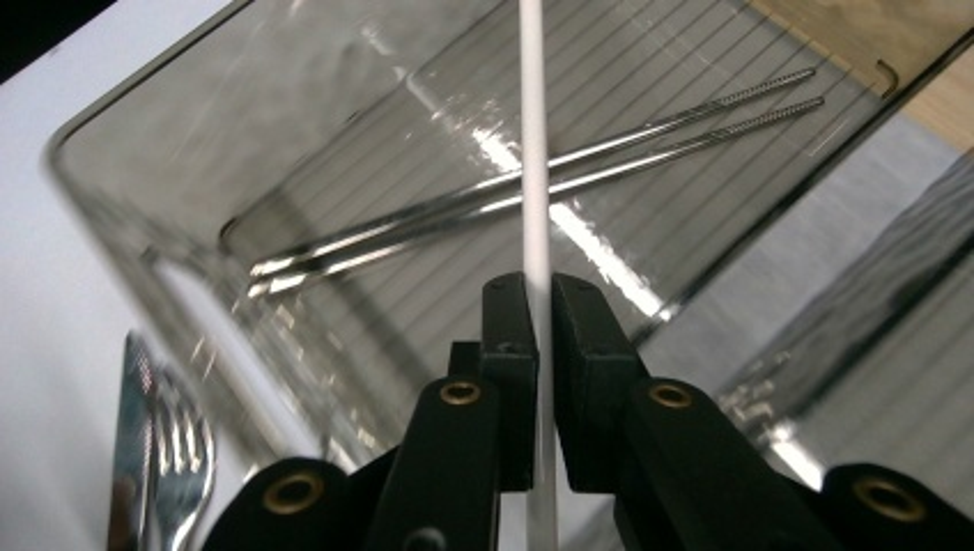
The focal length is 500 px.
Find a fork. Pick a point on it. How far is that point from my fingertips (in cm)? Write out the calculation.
Where the fingertips would meet: at (526, 304), depth ≈ 11.2 cm
Fork: at (184, 437), depth ≈ 19.5 cm
Ahead = object depth − fingertip depth = 19.5 − 11.2 = 8.3 cm
Right of the fingertips ≈ -12.7 cm
Down from the fingertips ≈ 5.7 cm
Straight-line distance = √(ahead² + right² + down²) = √(8.3² + (-12.7)² + 5.7²) = 16.2 cm
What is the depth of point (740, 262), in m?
0.187
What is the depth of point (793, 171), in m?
0.192
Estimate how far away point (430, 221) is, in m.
0.205
